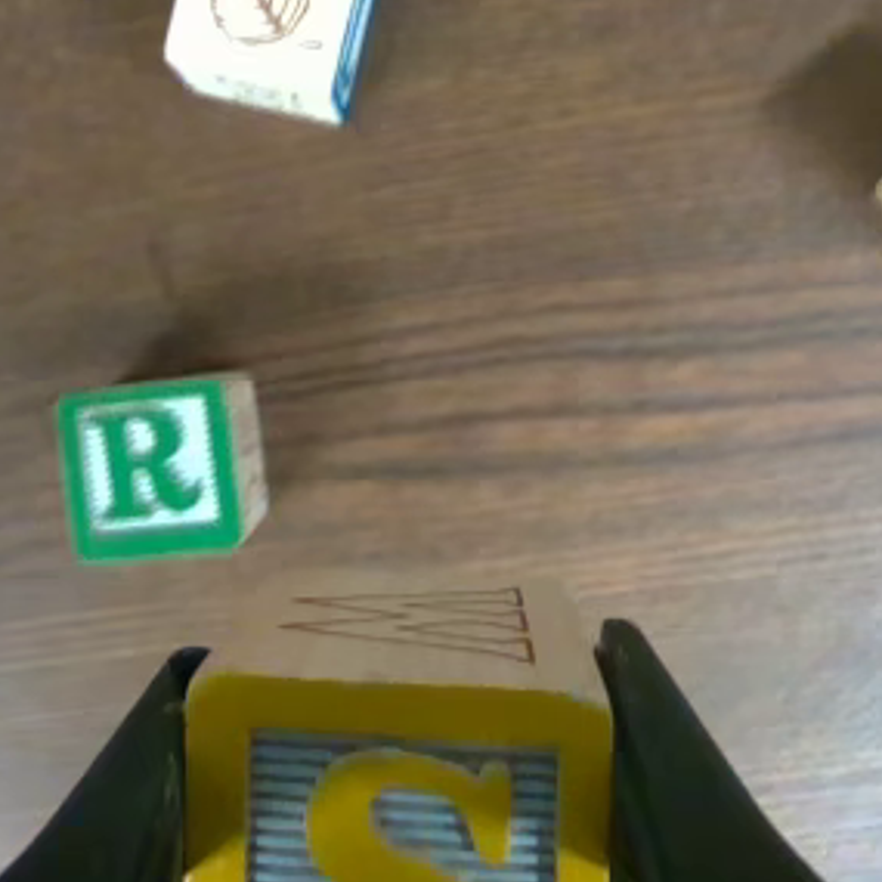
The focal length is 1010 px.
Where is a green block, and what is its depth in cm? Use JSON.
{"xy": [165, 447], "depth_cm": 17.6}
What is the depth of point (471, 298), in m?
0.205
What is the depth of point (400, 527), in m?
0.206
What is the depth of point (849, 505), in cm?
20.2
